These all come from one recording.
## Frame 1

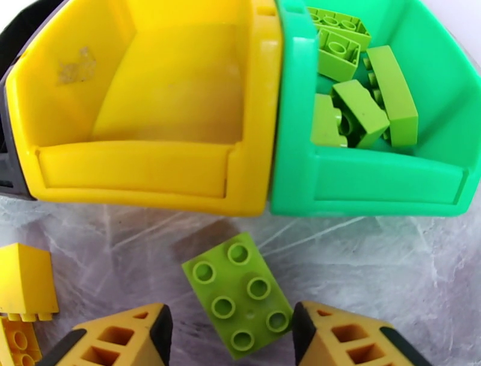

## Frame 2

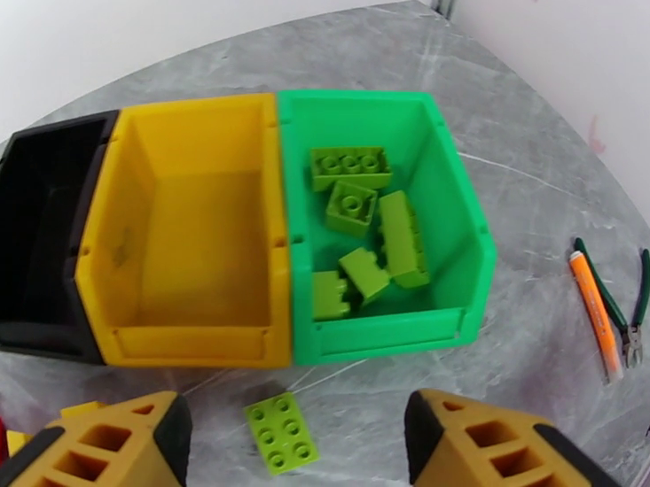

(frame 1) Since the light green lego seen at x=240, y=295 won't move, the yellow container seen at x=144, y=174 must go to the right in the image to meet it.
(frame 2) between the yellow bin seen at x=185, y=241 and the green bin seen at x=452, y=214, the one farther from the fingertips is the yellow bin.
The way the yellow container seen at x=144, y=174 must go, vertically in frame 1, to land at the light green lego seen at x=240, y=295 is down.
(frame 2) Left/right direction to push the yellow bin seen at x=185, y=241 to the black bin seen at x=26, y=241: left.
